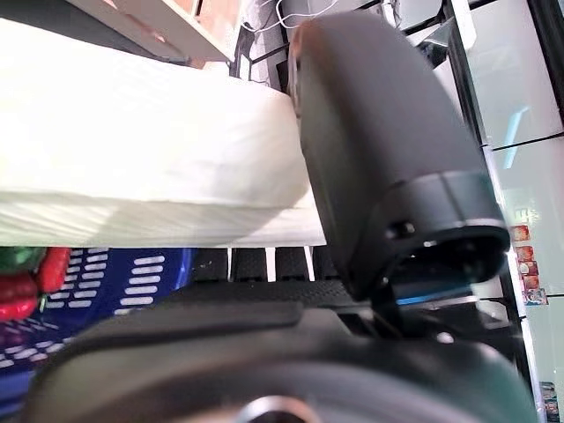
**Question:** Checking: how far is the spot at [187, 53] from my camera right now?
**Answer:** Around 31.2 cm.

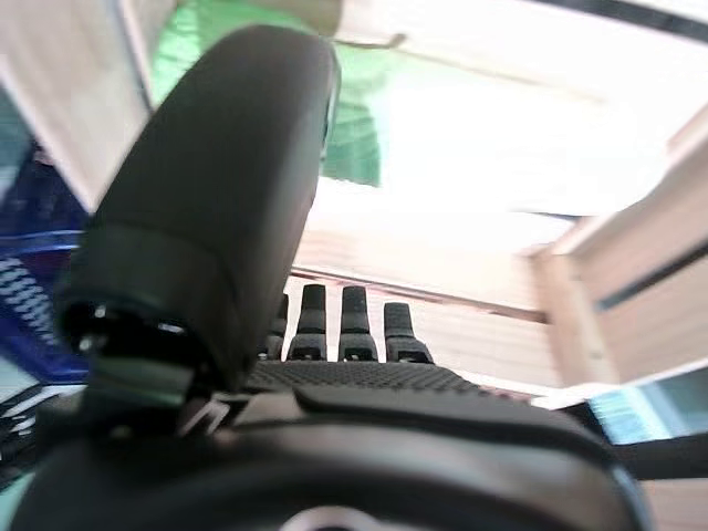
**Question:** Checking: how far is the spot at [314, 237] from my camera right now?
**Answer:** Around 35.0 cm.

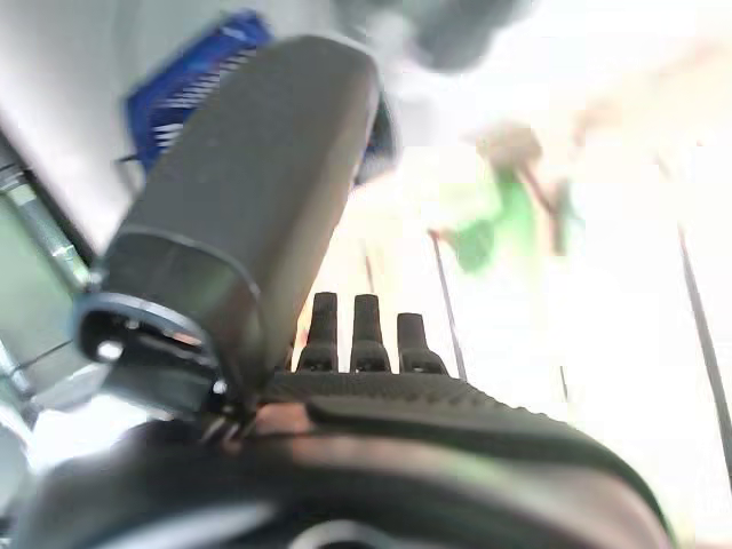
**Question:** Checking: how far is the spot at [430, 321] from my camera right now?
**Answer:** Around 44.3 cm.

